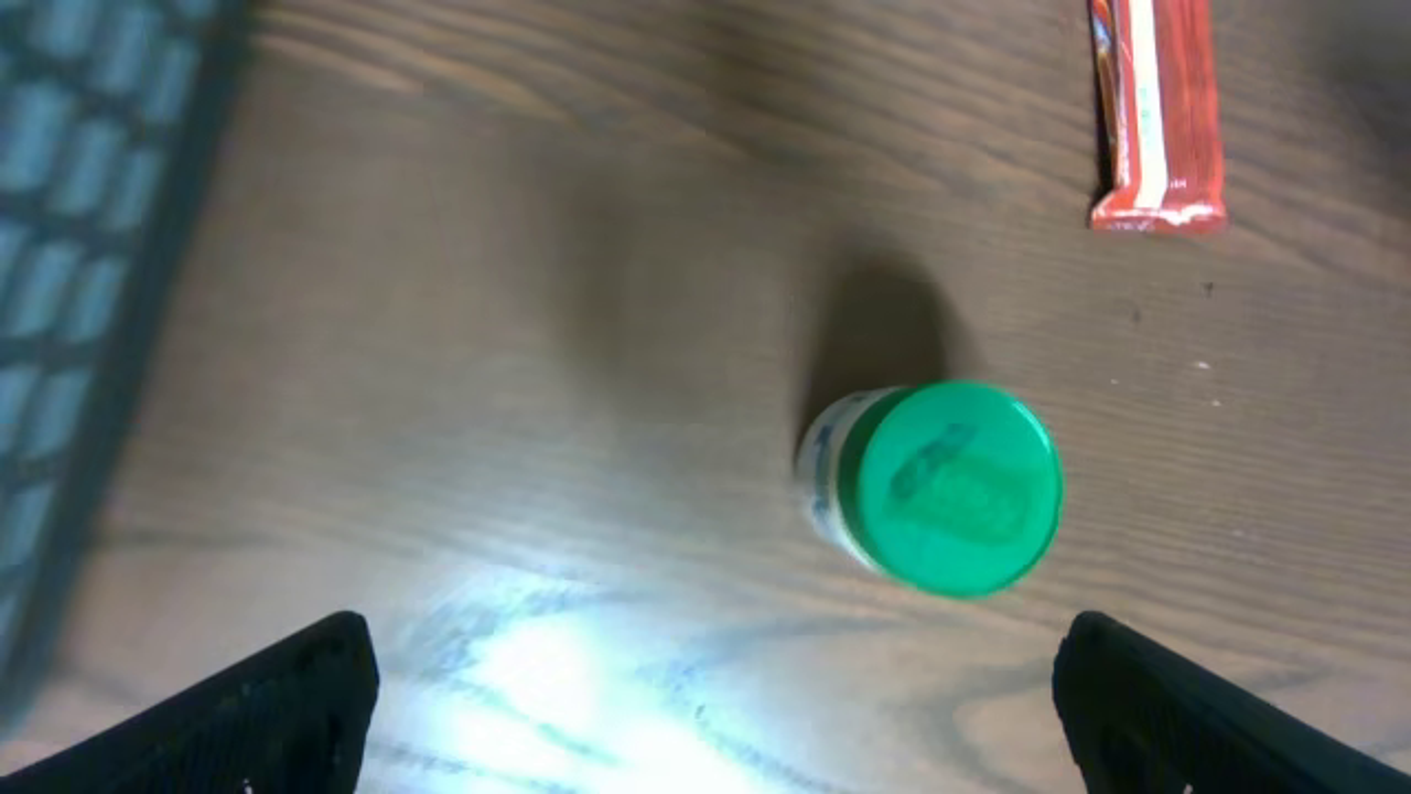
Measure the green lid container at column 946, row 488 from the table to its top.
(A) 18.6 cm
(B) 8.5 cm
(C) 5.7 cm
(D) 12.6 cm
(B) 8.5 cm

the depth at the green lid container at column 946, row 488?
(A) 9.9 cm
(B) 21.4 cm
(B) 21.4 cm

